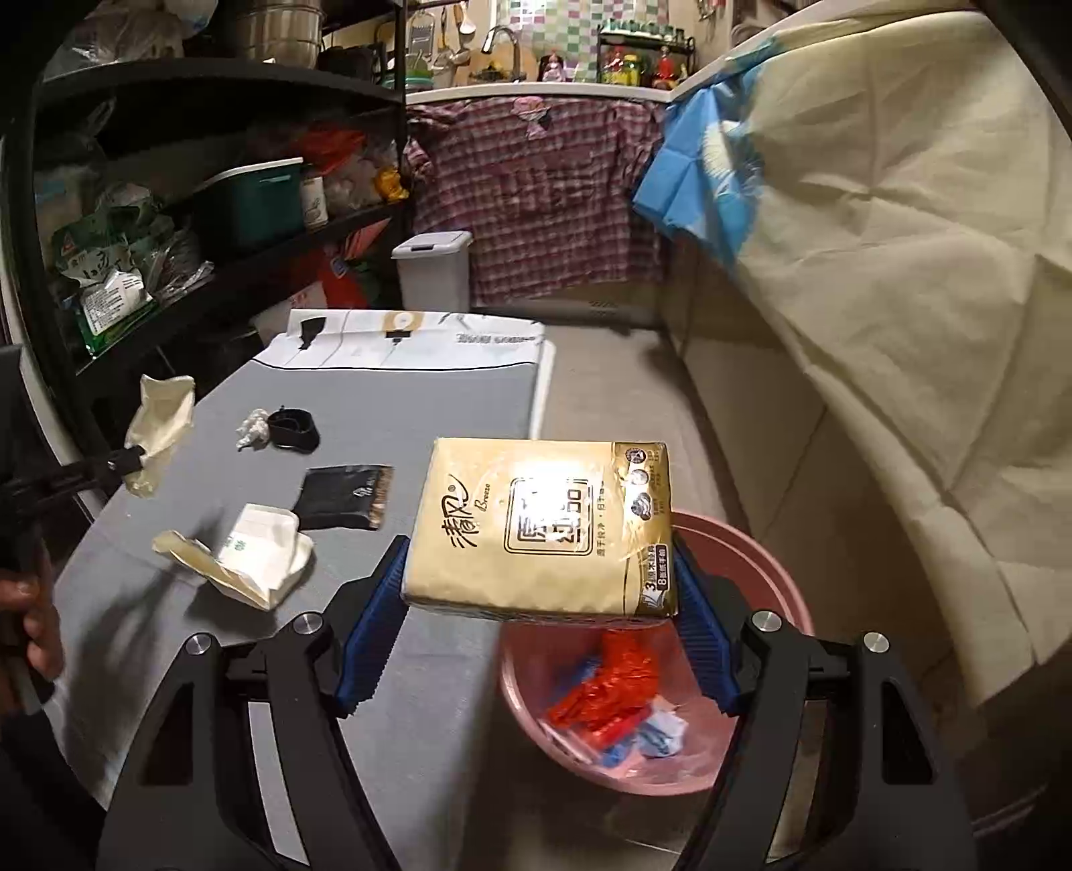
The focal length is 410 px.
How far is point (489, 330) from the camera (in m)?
0.555
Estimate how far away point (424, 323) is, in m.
0.561
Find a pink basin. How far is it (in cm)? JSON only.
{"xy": [764, 583], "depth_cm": 30.9}
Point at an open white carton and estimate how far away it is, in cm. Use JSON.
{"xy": [262, 557], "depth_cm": 25.5}
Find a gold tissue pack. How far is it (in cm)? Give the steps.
Pixel: (543, 530)
Edges: (414, 529), (670, 535)
Size in the image = sqrt((670 - 414)^2 + (535 - 529)^2) = 256 px
Actual size: about 6.9 cm
Depth = focal length * actual size / size in the image = 410 * 6.9 / 256 = 11.1 cm
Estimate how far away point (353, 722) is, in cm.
17.7
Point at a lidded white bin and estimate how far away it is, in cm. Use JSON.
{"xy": [433, 269], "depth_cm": 105.1}
